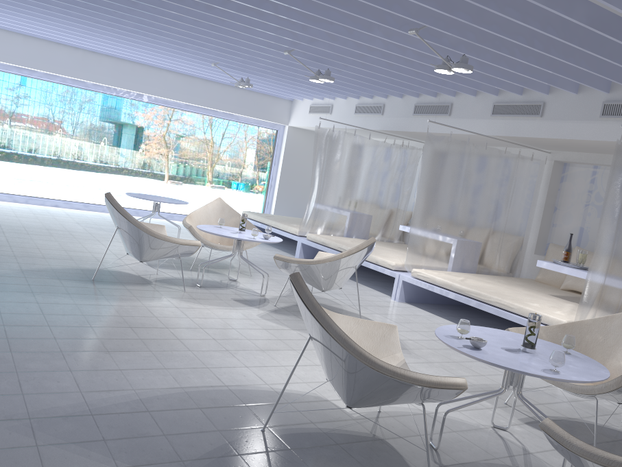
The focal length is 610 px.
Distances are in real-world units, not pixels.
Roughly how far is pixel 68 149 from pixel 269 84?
4034 millimetres

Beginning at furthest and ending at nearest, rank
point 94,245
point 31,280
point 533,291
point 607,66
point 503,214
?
point 503,214 → point 94,245 → point 533,291 → point 607,66 → point 31,280

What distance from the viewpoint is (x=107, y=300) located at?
460cm

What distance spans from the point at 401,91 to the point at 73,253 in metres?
4.55

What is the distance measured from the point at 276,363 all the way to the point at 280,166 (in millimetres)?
7811

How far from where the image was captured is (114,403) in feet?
9.26

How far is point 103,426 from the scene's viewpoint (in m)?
2.58

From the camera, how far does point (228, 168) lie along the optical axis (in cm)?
1267

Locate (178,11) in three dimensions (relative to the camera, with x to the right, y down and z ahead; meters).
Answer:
(-1.23, -2.07, 5.71)

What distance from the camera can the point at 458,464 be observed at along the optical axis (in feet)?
9.18

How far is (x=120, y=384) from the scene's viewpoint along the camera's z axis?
306 centimetres

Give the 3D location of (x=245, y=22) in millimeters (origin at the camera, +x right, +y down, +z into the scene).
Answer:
(-607, -1962, 5696)

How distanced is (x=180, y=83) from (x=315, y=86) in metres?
2.51

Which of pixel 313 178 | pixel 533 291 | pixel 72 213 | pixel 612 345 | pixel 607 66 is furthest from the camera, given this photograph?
pixel 72 213

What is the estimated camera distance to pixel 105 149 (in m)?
11.4

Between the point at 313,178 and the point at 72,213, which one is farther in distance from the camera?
the point at 72,213

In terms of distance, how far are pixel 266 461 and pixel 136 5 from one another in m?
4.80

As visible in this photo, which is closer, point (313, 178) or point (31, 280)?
point (31, 280)

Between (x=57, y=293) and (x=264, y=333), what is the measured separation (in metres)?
1.58

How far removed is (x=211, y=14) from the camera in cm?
552

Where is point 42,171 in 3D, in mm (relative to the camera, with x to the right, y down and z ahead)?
(-4773, -1111, 10893)

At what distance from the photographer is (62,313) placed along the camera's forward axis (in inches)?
161

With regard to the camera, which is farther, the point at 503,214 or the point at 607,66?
the point at 503,214
